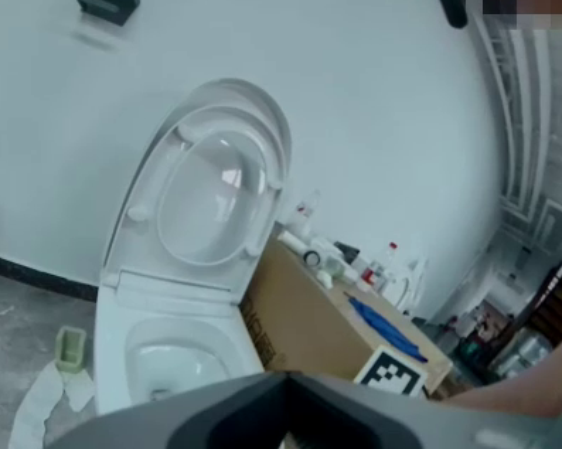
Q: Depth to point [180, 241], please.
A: That's 523 millimetres.
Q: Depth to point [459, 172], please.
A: That's 1570 millimetres.
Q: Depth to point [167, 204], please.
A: That's 478 millimetres.
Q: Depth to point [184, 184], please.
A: That's 499 millimetres.
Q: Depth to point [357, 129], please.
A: That's 1000 millimetres.
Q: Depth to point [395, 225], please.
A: That's 1426 millimetres.
